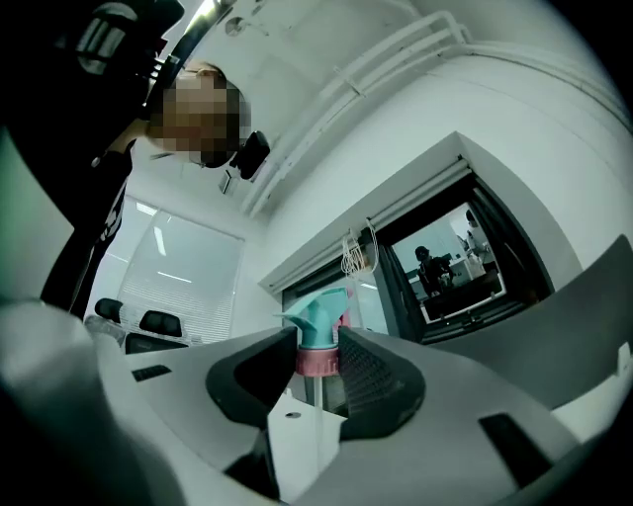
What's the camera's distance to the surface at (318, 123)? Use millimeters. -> 1163 mm
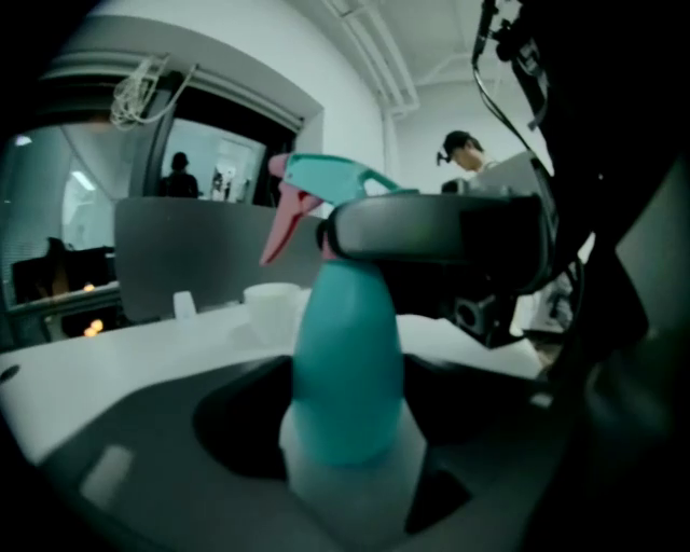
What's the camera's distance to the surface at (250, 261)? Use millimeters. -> 371 mm
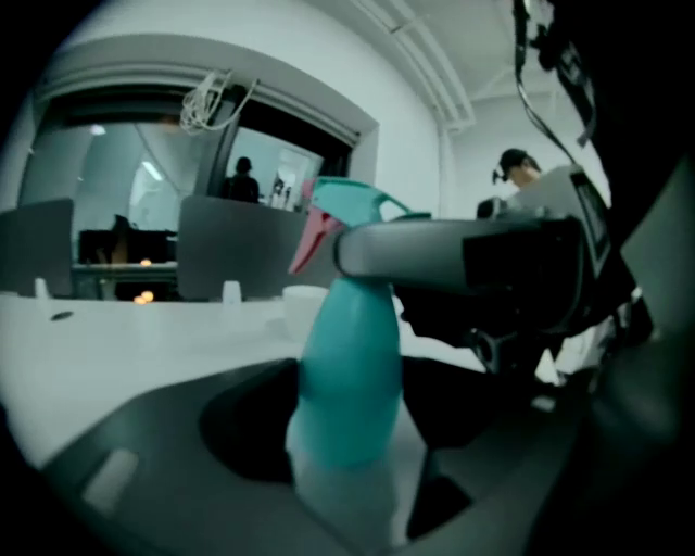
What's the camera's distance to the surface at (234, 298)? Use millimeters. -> 349 mm
